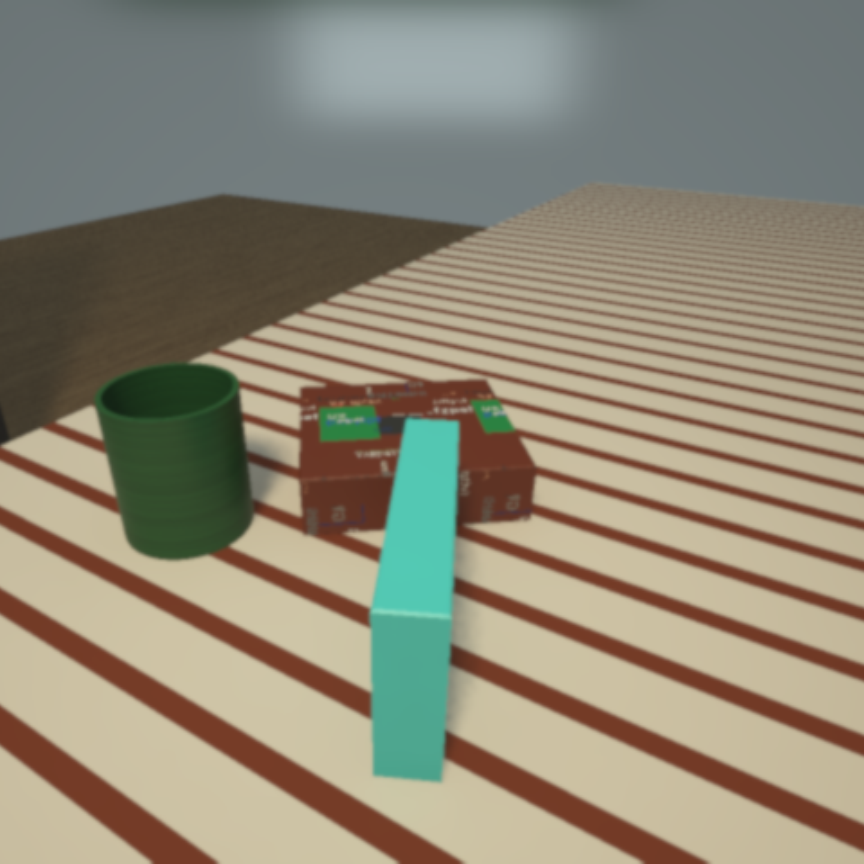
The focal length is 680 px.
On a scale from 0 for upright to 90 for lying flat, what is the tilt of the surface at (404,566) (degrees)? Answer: Roughly 90°.
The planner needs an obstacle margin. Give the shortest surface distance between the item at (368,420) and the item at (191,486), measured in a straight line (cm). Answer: Roughly 3 centimeters.
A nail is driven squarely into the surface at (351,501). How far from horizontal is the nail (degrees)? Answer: Roughly 0°.
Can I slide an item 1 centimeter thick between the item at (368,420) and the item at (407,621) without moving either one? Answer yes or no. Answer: Yes.
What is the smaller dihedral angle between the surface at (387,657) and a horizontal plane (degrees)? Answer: Roughly 90°.
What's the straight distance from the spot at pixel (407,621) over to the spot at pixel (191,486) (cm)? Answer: Roughly 17 centimeters.
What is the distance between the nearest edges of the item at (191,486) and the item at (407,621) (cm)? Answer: Roughly 9 centimeters.
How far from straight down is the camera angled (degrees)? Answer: Roughly 61°.
